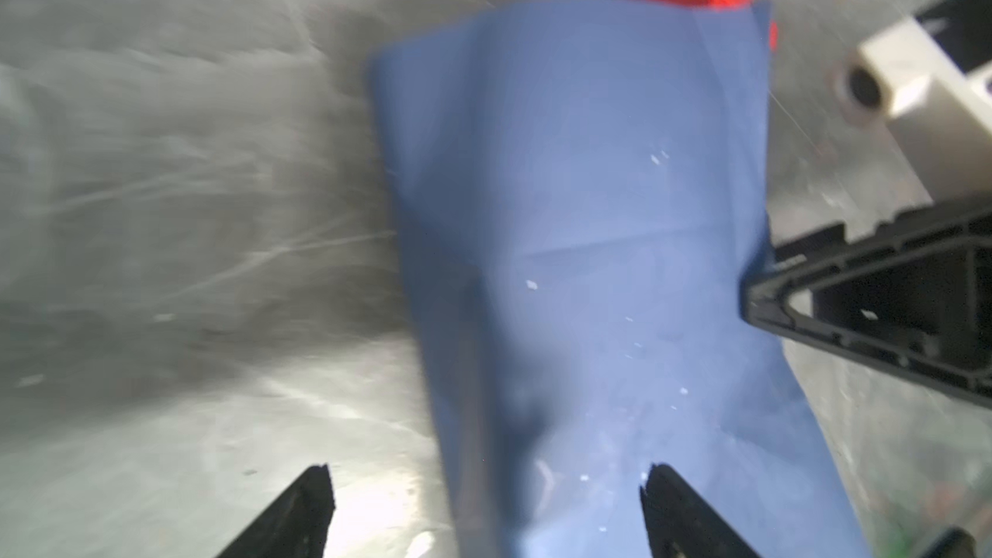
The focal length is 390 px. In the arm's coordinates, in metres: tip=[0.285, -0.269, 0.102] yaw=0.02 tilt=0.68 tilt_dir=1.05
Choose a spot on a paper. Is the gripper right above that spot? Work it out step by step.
Paper: at (574, 185)
Where the gripper would land: (410, 405)
Error right in the image ≈ 0.035 m
Error up in the image ≈ 0.076 m
Image right, in the arm's axes = (cos(yaw), sin(yaw)) = (cos(0.02), sin(0.02)) = (1.000, 0.020)
Image up, in the arm's axes = (-sin(yaw), cos(yaw)) = (-0.020, 1.000)
Move = error right * image right + error up * image up = 0.035 * (1.000, 0.020) + 0.076 * (-0.020, 1.000) = (0.033, 0.077) m
Target = tip + move = (0.285, -0.269) + (0.033, 0.077) = (0.318, -0.192) m
Length of the move = sqrt(0.033^2 + 0.077^2) = 0.084 m
Lined up (within 0.02 m)? 0.084 >= 0.02, so no
